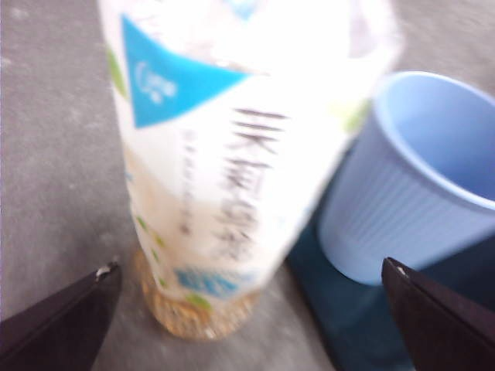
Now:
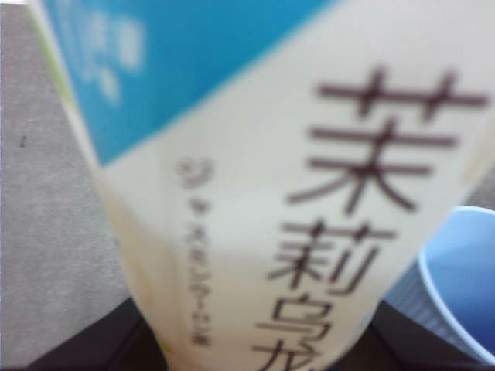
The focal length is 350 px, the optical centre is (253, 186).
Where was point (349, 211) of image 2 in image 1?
moved
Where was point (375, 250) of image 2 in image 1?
moved
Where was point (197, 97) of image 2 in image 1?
moved
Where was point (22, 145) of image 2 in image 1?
out of view
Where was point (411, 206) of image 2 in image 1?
moved
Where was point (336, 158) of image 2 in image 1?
moved
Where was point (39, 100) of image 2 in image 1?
out of view
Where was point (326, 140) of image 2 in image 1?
moved
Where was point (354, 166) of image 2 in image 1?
moved
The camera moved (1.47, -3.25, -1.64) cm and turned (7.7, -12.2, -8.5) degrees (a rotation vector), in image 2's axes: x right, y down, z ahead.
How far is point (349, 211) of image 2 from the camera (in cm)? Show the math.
Match in image 1: it moved, so can't triangulate
Depth ≈ 5.0 cm
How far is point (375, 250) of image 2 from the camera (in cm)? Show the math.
Match in image 1: it moved, so can't triangulate
Depth ≈ 5.6 cm
